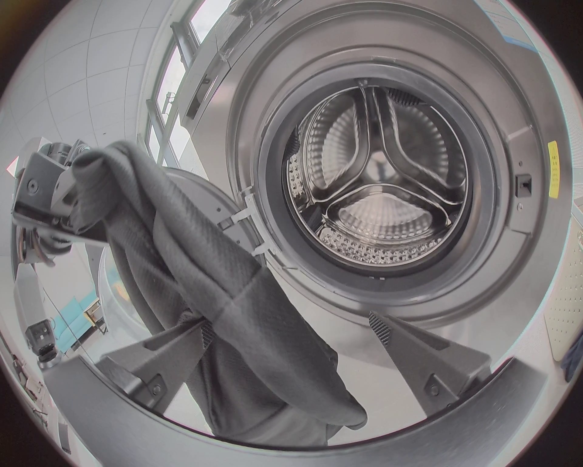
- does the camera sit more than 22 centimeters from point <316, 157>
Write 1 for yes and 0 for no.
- 1
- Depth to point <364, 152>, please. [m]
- Approx. 0.365 meters
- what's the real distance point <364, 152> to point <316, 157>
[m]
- Approx. 0.161 meters
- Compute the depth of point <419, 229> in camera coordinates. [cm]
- Approx. 38.5 centimeters
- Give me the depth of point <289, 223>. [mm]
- Approx. 307 millimeters
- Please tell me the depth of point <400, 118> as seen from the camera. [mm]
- Approx. 288 millimeters
